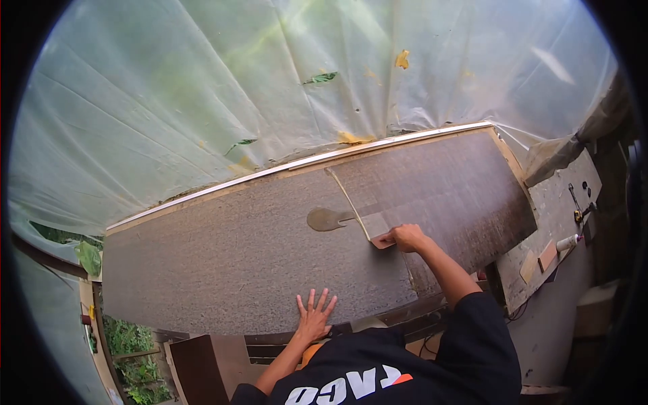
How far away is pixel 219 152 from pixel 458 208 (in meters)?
0.85

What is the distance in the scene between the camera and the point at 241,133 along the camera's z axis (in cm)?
57.9

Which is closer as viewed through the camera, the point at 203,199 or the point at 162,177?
the point at 162,177

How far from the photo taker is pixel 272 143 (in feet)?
2.23

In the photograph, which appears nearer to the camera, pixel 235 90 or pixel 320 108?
pixel 235 90

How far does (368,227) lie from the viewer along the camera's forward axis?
2.167ft

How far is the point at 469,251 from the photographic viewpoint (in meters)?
0.57

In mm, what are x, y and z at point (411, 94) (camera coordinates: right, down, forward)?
(293, -342, 612)

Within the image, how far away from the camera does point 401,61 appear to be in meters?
0.46

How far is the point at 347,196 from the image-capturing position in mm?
719

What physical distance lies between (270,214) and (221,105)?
41.4 centimetres

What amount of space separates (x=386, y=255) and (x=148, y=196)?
107.4 cm

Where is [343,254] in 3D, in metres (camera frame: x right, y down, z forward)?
(0.055, 0.192, 0.633)

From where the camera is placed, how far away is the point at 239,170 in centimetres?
77.7

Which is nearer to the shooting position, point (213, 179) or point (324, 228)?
point (324, 228)

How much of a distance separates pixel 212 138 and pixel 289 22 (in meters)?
0.41

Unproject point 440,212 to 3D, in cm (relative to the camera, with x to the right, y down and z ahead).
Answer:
(40.2, 6.6, 64.9)

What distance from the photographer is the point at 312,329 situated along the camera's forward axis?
49.1cm

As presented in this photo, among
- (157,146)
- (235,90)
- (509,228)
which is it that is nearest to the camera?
(235,90)

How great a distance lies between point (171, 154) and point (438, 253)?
0.83m

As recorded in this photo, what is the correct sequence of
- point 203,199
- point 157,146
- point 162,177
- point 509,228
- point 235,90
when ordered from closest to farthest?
point 235,90 → point 157,146 → point 509,228 → point 162,177 → point 203,199

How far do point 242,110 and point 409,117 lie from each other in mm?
626

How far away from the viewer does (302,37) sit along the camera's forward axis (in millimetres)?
322
